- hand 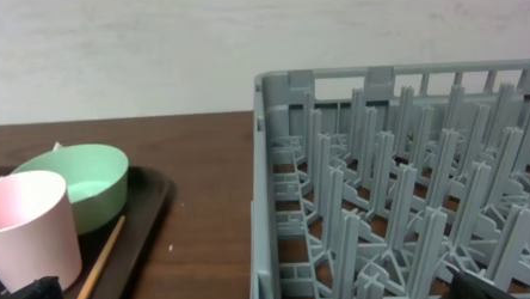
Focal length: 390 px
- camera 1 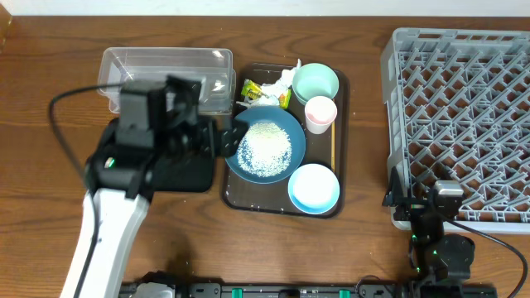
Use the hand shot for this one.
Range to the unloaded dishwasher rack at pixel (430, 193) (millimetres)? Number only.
357
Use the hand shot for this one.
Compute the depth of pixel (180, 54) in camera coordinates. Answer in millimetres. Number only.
580
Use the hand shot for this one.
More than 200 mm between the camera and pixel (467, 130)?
Yes.
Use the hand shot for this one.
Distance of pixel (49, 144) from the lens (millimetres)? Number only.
547
